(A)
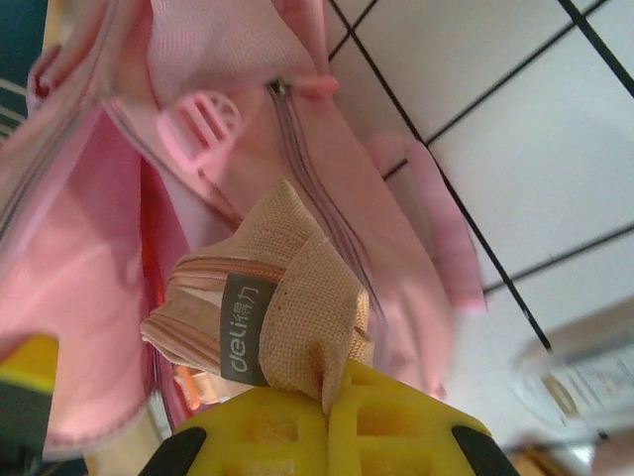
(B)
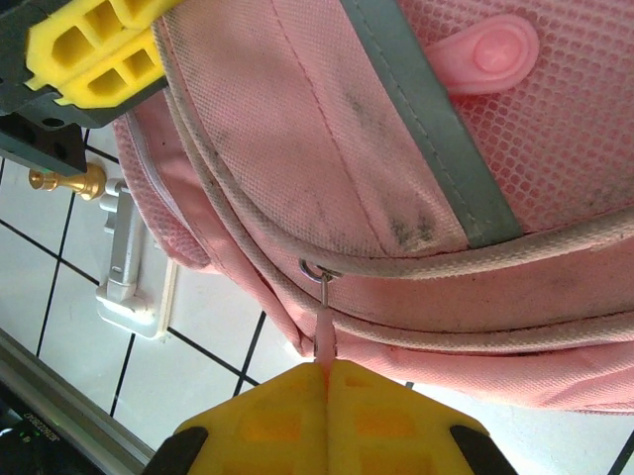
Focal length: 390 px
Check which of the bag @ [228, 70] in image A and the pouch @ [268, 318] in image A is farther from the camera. The bag
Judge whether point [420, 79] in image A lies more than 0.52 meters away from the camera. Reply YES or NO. NO
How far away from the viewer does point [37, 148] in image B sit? 0.130 meters
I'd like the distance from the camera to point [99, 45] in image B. 0.104 meters
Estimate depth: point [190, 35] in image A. 0.217 meters
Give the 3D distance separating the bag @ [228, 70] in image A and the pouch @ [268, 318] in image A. 0.181 meters
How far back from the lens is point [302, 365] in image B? 0.088 meters
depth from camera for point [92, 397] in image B 0.329 meters
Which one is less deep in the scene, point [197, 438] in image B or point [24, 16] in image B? Point [197, 438] in image B
